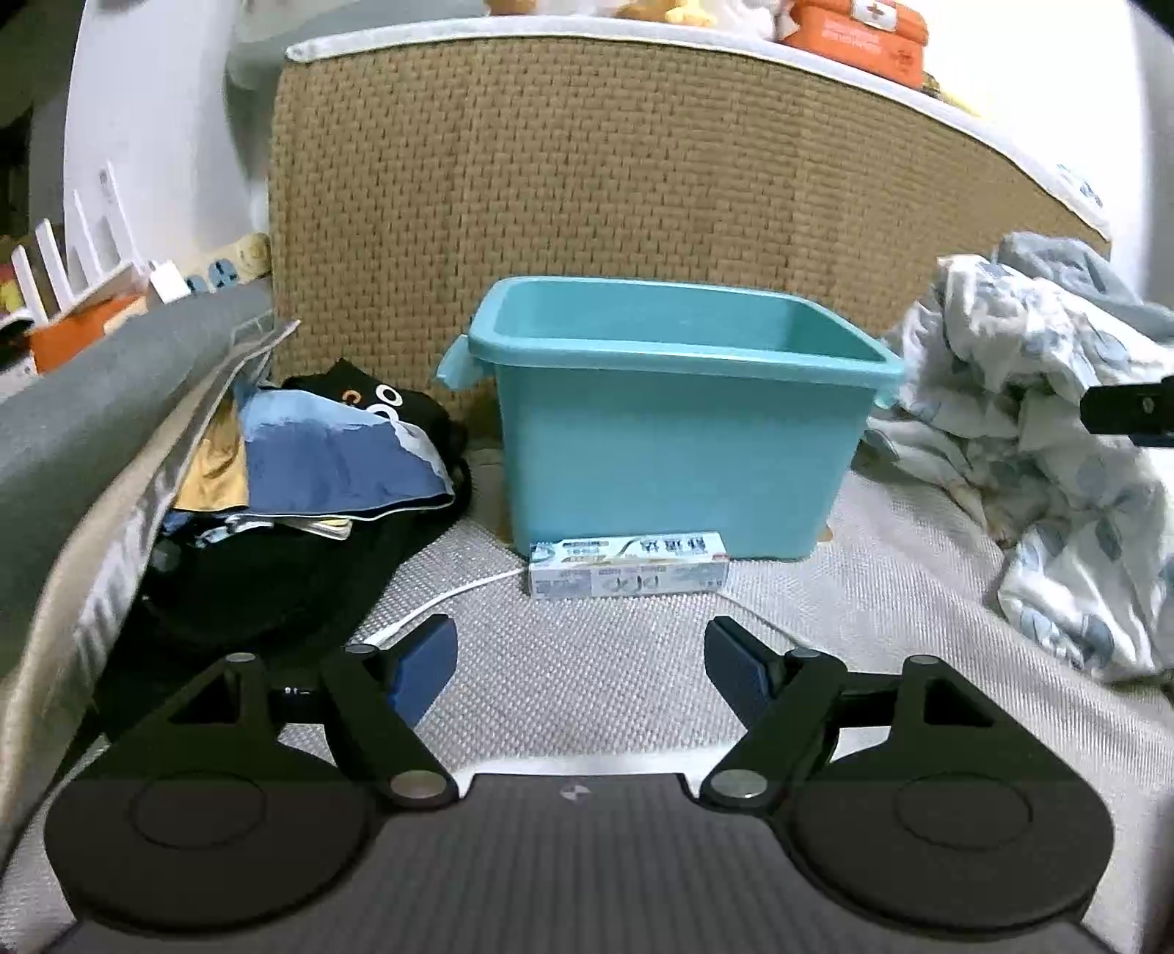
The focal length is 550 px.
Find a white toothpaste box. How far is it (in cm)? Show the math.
Position in the image: (646, 564)
Edge pixels: (528, 571), (729, 560)
Size in pixels = sqrt((729 - 528)^2 + (571 - 560)^2) = 201 px
Actual size: about 12.2 cm
Distance = focal length * actual size / size in pixels = 550 * 12.2 / 201 = 33.4 cm
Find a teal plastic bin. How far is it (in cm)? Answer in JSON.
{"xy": [658, 405], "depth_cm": 29.4}
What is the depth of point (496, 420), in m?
0.53
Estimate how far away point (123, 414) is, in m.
0.25
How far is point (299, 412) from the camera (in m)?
0.37
